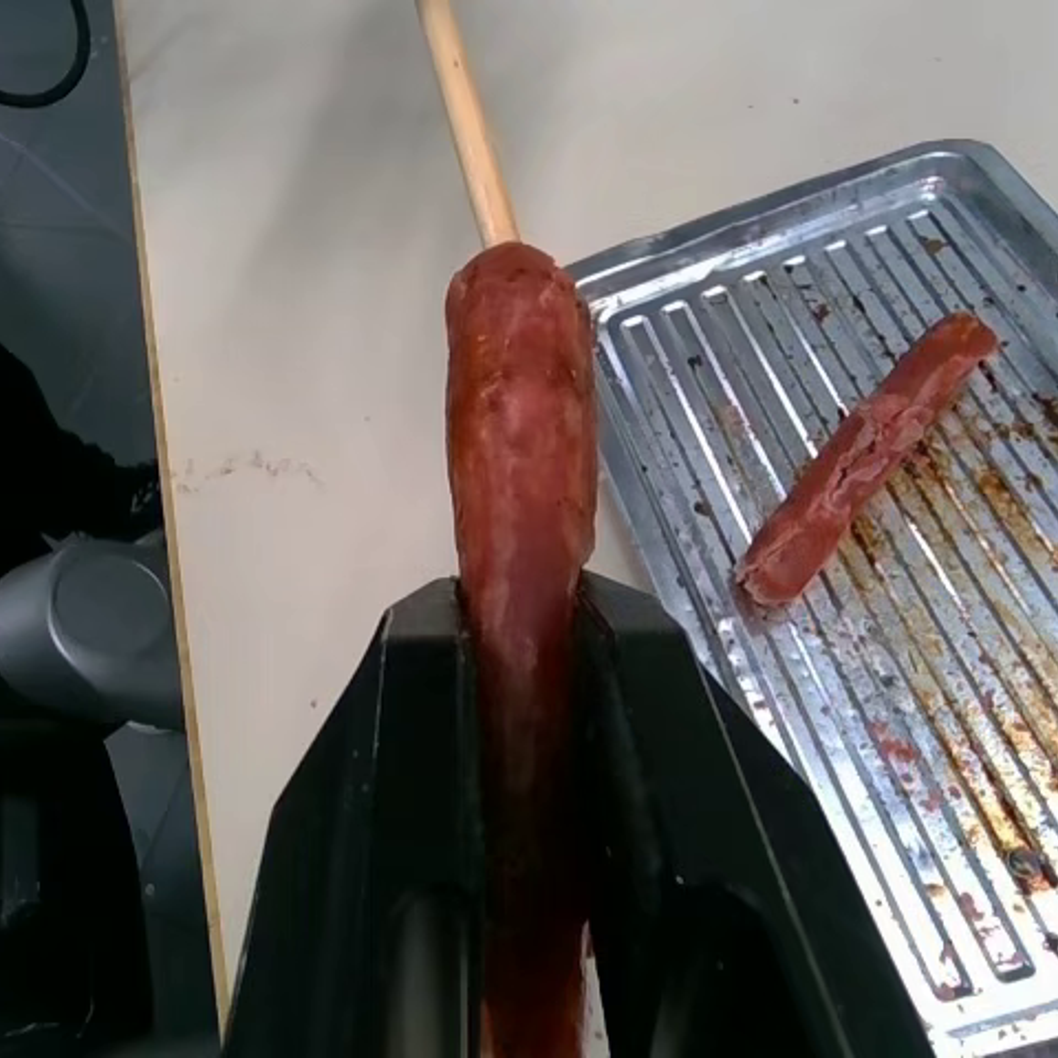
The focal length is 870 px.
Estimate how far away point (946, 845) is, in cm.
17.9
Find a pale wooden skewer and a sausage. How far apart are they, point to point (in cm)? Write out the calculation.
Pale wooden skewer: at (488, 188), depth ≈ 12.4 cm
Sausage: at (884, 428), depth ≈ 20.3 cm
Gap across the image ≈ 9.8 cm
Depth gap = 20.3 − 12.4 = 7.9 cm
Total distance = √(gap across the image² + depth gap²) = √(9.8² + 7.9²) = 12.6 cm
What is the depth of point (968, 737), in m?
0.187
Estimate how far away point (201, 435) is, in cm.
28.8
